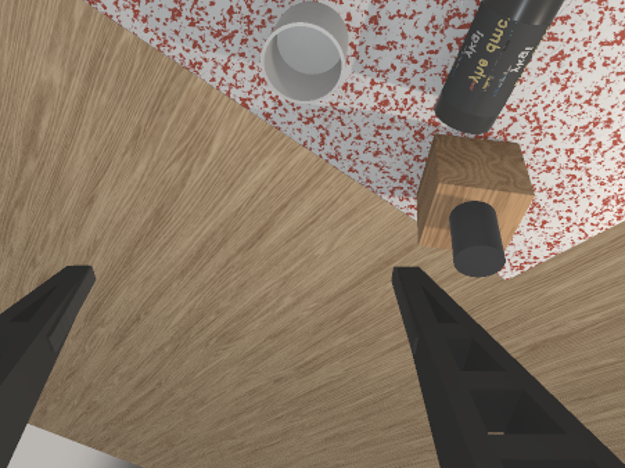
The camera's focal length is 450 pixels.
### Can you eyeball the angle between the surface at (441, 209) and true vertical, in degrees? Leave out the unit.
89

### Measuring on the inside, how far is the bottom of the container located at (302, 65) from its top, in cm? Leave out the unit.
4.0

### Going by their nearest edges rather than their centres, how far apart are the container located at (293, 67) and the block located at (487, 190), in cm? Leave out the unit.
10.1

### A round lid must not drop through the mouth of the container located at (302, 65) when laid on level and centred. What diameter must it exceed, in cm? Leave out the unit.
5.6

